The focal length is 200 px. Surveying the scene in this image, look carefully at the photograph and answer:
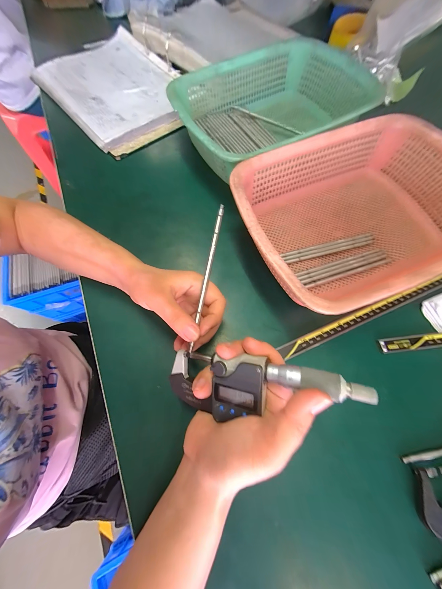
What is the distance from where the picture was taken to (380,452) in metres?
0.20

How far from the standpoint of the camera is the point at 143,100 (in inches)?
15.16

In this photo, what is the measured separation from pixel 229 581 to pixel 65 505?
27.4 cm

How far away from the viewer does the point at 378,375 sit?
0.765ft

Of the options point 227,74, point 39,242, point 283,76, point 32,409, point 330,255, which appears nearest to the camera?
point 32,409

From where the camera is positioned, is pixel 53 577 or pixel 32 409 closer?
pixel 32 409

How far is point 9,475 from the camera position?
0.17 m

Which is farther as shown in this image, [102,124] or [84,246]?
[102,124]

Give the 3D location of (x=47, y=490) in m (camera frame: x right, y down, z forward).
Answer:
(-0.217, 0.245, 0.250)

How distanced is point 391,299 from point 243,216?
0.729ft

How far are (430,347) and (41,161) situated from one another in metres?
1.46

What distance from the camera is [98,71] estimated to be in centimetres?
41.2

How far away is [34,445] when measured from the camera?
0.677 ft

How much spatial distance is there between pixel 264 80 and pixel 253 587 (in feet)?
2.27

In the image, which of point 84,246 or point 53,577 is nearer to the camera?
point 84,246

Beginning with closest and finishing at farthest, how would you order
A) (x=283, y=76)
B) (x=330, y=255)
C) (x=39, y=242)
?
(x=39, y=242), (x=330, y=255), (x=283, y=76)

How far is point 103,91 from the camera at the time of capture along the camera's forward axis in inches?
15.18

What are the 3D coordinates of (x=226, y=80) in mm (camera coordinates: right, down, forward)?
(9, -371, 345)

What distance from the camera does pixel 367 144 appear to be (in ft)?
0.97

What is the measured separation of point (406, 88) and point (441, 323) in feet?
1.64

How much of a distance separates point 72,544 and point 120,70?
1321mm

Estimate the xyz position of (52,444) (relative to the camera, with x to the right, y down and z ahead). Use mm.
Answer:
(-203, 180, 240)

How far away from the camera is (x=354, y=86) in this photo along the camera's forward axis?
320 millimetres
